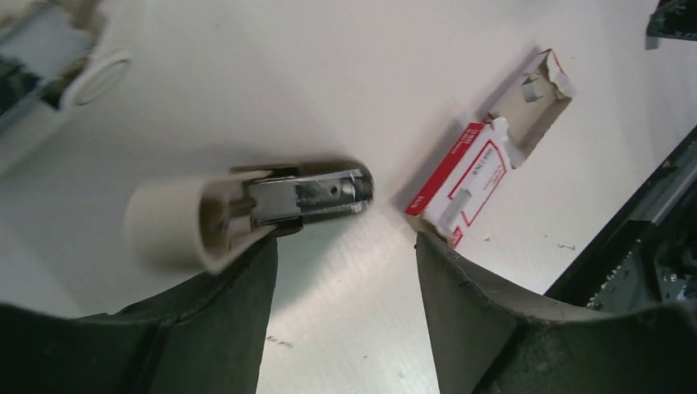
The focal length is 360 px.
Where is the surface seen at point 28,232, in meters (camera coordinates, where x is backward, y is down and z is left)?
(-0.113, 0.011, 0.104)

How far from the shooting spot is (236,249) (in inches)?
4.40

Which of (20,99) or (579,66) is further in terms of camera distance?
(579,66)

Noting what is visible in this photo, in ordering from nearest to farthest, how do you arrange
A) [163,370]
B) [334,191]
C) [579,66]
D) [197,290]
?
[163,370], [197,290], [334,191], [579,66]

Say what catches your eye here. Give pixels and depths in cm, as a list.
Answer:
- black rail [637, 235]: 31.6 cm
- stapler [246, 209]: 12.2 cm

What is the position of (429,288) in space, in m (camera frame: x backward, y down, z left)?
(-0.124, 0.031, -0.027)

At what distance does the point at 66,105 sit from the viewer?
107mm

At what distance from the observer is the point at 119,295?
12.6 cm

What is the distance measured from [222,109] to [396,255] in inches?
4.31

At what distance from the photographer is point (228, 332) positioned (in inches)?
3.45

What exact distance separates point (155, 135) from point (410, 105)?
0.394ft

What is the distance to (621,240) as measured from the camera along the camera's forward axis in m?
0.314

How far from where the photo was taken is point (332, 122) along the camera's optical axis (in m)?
0.164

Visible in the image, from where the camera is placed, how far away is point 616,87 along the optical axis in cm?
28.9

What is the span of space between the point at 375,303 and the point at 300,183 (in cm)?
7.9

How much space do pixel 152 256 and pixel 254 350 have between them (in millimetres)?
45

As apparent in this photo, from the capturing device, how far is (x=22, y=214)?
112mm

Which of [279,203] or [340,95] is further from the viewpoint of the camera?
[340,95]
